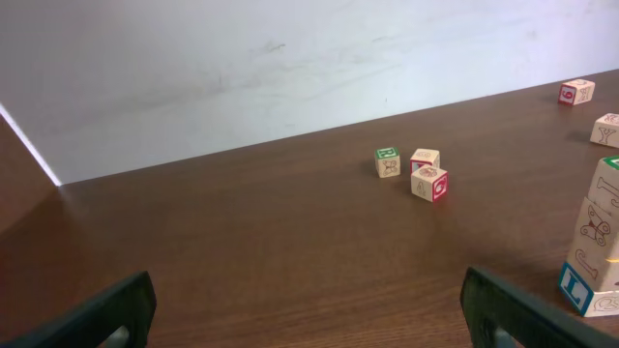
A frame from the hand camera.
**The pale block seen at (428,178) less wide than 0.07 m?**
Yes.

